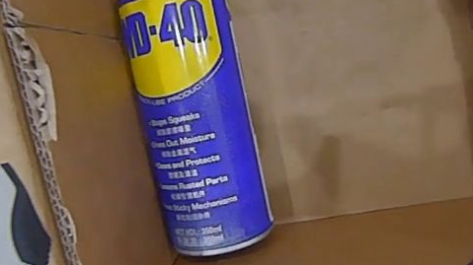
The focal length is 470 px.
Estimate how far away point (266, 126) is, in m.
0.32
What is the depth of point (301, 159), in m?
0.32
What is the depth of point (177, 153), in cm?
26.4
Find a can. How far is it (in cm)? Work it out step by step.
Position in the image: (190, 105)
Endpoints: (135, 98), (241, 75)
Size in the image = √((241 − 135)² + (98 − 75)²) = 108 px
Actual size ≈ 6.2 cm
Distance from the camera = focal length × actual size / size in the image = 470 × 6.2 / 108 = 27.0 cm
